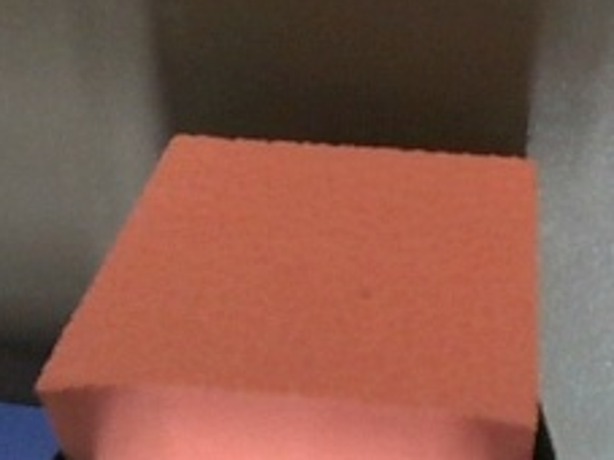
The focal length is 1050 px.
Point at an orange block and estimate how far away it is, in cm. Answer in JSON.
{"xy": [288, 374], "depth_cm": 11.6}
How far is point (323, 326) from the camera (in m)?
0.12
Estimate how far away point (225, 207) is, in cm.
14.4
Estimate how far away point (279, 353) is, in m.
0.12
